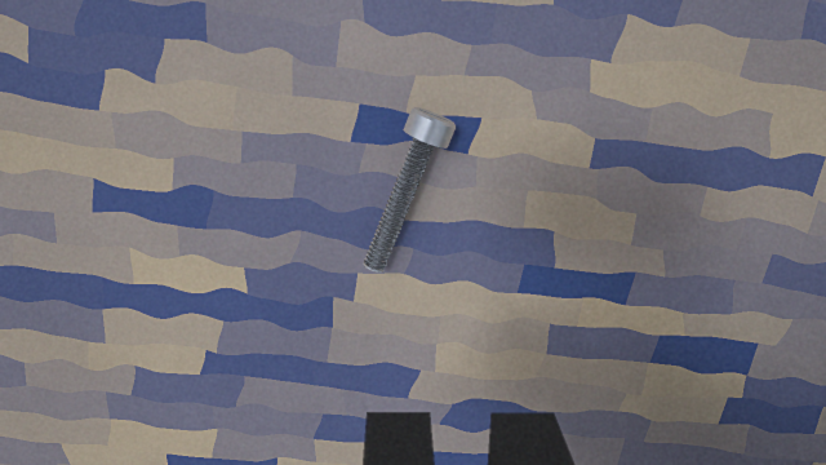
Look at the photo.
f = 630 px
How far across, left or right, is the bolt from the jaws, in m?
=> Left 0.005 metres
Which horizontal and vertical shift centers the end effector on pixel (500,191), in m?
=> Right 0.026 metres, up 0.007 metres
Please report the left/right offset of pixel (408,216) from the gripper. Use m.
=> Left 0.005 metres
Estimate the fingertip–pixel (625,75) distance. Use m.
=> Approx. 0.150 metres
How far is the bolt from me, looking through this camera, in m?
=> Approx. 0.202 metres
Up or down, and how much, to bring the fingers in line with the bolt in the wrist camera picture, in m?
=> Up 0.017 metres
